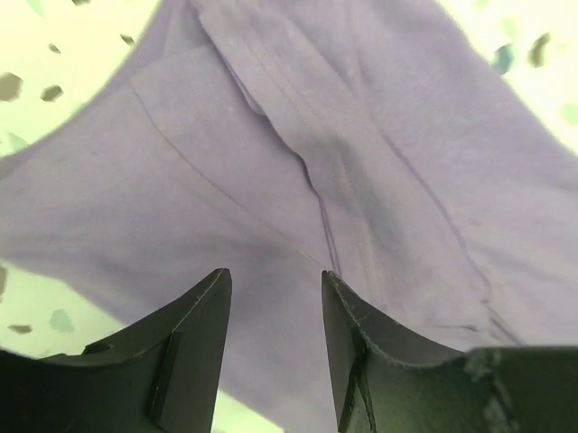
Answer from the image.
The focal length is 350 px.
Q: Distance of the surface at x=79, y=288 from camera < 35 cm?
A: yes
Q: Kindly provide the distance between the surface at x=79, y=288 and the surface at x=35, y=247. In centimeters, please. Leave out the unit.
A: 2.9
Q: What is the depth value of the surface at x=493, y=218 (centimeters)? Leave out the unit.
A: 20.1
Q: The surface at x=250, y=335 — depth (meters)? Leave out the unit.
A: 0.194
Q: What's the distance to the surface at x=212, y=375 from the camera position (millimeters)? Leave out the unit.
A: 111
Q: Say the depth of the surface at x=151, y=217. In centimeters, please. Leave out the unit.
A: 17.9
